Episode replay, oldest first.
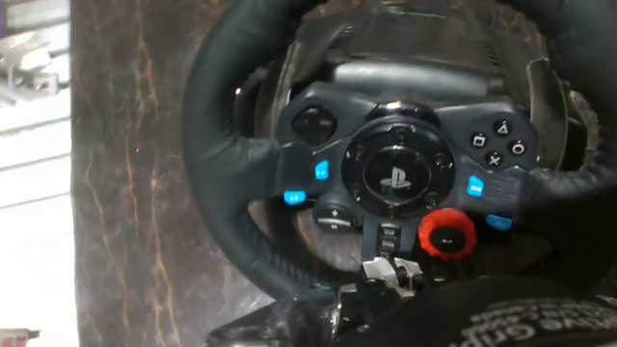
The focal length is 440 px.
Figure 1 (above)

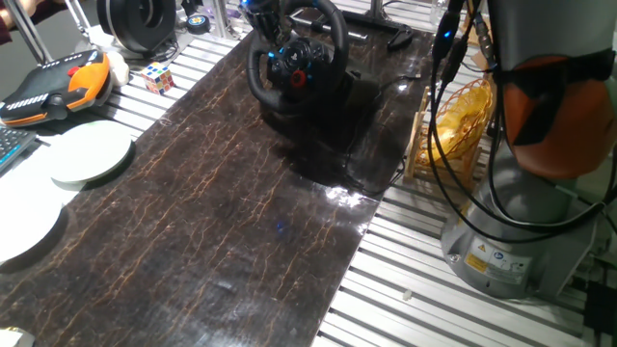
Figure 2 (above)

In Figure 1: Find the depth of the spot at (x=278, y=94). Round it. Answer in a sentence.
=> The depth at the spot at (x=278, y=94) is 30cm.
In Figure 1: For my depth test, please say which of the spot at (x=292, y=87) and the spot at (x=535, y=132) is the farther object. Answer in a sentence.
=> Of the spot at (x=292, y=87) and the spot at (x=535, y=132), the more remote from the camera is the spot at (x=292, y=87).
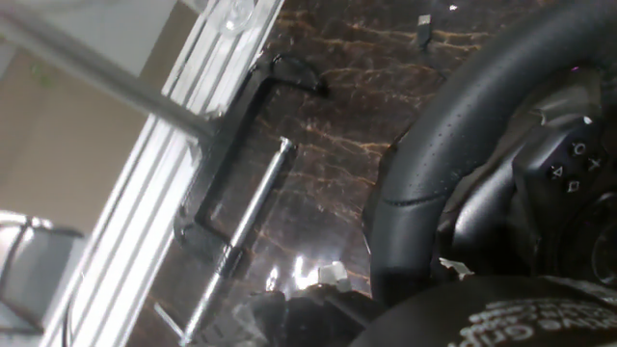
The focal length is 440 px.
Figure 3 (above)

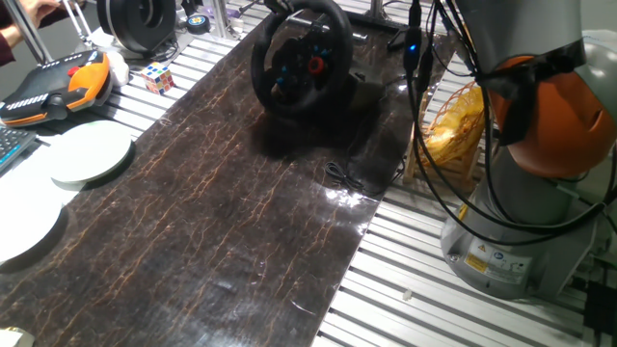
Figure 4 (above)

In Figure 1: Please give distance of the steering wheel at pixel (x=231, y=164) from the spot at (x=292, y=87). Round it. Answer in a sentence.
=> Measured point to point, the steering wheel at pixel (x=231, y=164) and the spot at (x=292, y=87) are 7cm apart.
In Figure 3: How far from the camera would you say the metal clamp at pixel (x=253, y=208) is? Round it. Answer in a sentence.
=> The metal clamp at pixel (x=253, y=208) sits 55cm from the camera.
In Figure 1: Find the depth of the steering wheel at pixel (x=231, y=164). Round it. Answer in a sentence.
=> Measured from the camera, the steering wheel at pixel (x=231, y=164) is 28cm away.
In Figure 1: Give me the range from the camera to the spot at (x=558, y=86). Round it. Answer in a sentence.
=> The spot at (x=558, y=86) appears at a camera distance of 27cm.
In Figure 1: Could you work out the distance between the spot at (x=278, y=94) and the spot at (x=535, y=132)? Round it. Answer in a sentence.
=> The 3D distance between the spot at (x=278, y=94) and the spot at (x=535, y=132) comes to 16cm.
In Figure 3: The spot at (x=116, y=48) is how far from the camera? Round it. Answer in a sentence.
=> Along the camera's viewing axis, the spot at (x=116, y=48) is 136cm out.
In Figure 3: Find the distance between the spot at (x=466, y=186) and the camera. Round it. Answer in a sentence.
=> Along the camera's viewing axis, the spot at (x=466, y=186) is 30cm out.
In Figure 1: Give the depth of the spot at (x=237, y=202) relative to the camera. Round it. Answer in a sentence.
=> The depth at the spot at (x=237, y=202) is 29cm.
